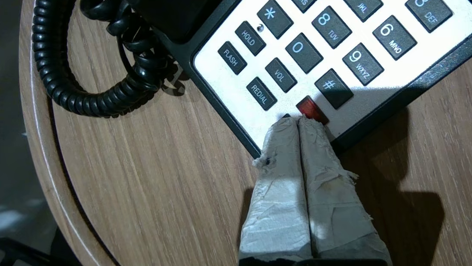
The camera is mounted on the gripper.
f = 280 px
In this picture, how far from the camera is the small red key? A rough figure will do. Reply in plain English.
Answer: It's about 12 cm away.
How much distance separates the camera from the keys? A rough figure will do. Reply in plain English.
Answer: It's about 11 cm away.
